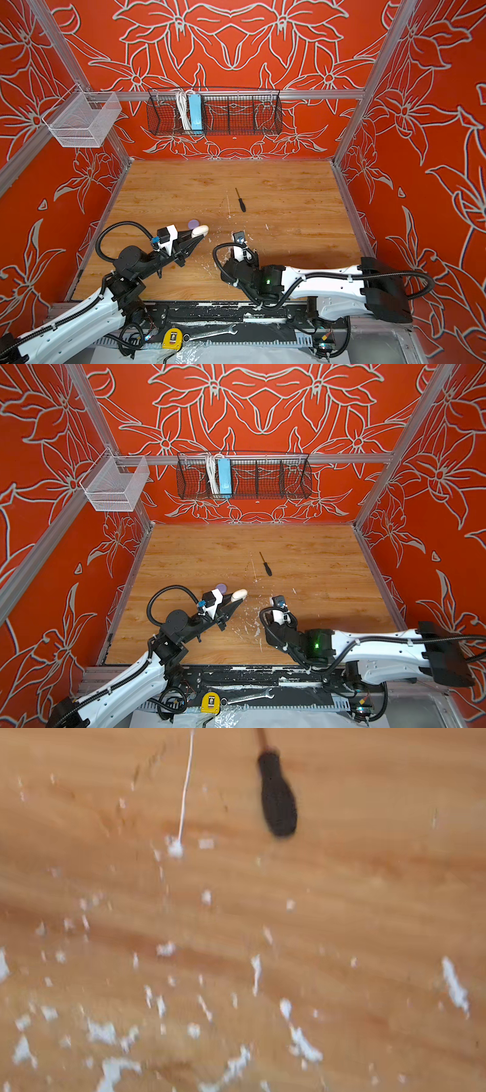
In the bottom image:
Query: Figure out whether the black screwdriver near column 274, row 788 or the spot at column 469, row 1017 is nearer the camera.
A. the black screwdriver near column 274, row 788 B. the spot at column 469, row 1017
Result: B.
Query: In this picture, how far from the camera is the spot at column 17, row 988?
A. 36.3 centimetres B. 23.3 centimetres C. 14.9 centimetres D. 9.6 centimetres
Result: B.
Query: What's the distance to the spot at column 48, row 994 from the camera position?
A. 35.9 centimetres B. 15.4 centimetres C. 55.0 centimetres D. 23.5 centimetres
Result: D.
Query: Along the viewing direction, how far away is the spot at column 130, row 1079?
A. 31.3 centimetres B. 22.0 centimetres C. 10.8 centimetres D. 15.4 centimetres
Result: B.
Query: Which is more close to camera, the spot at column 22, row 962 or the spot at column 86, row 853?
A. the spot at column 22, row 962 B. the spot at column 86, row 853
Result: A.
